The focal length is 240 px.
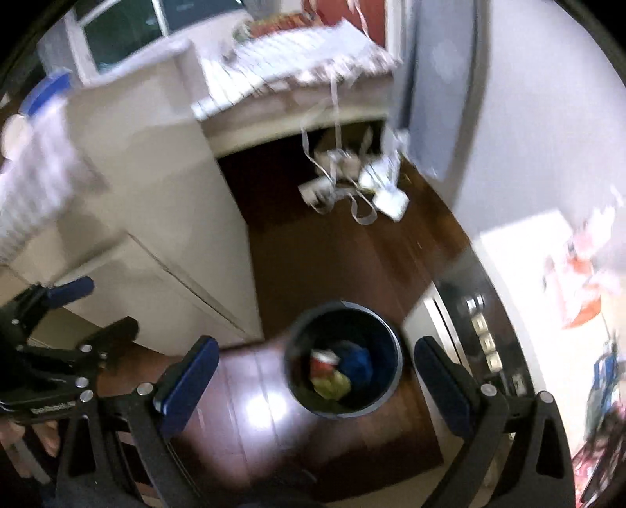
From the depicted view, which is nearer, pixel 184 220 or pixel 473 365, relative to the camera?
pixel 473 365

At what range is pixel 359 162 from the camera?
3.029ft

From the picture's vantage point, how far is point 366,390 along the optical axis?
53.5cm

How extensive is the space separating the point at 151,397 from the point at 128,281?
0.987ft

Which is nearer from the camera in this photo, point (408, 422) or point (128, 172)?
point (128, 172)

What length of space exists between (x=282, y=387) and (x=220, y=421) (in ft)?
0.763

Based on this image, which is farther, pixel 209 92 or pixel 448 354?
pixel 209 92

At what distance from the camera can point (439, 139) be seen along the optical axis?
0.459m

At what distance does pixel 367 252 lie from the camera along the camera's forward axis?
0.801m

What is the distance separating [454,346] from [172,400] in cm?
43.2

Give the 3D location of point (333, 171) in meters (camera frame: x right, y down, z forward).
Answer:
(0.074, -0.397, 0.931)

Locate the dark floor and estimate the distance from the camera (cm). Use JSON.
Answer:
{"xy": [333, 253], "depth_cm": 81.4}

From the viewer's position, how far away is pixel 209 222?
51.1cm

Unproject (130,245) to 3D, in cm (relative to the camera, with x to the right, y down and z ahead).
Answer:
(-22.6, -2.8, 22.8)

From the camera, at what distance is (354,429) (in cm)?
53.7

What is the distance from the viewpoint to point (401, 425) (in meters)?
0.523

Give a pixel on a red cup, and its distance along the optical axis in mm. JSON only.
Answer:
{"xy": [321, 362], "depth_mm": 557}

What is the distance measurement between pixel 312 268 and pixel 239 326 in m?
0.330

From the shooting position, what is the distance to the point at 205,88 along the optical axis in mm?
447
